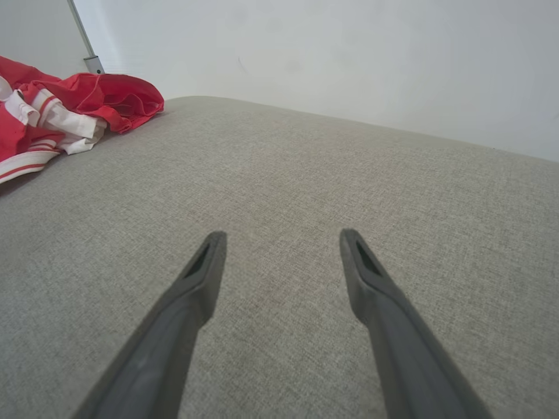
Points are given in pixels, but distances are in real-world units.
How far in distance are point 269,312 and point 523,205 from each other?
17.8 centimetres

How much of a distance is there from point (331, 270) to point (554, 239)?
129mm

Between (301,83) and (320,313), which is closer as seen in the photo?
(320,313)

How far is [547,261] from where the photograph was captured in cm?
13.8

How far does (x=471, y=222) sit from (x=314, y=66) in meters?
0.451

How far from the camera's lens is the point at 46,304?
17.1cm

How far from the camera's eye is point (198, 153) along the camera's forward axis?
0.930ft

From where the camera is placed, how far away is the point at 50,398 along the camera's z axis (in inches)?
5.10

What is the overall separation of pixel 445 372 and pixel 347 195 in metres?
0.153

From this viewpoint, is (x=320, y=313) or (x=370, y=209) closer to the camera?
(x=320, y=313)

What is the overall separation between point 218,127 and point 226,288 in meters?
0.225

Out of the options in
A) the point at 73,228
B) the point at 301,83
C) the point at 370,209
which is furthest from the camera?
the point at 301,83

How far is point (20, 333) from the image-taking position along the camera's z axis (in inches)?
6.31

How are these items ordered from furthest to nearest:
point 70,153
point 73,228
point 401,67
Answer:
point 401,67 > point 70,153 > point 73,228

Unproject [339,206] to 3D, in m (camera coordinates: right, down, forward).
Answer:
(0.041, -0.002, 0.193)

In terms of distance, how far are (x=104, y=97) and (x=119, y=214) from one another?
207 millimetres

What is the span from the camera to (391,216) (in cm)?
18.0

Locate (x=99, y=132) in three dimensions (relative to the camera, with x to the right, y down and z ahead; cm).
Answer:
(-21.2, -9.1, 35.3)

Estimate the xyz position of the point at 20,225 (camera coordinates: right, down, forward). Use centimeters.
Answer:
(-21.5, 1.3, 24.1)

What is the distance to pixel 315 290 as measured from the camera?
14.3 cm

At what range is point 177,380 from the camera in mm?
65

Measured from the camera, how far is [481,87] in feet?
1.246

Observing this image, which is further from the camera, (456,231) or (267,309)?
(456,231)
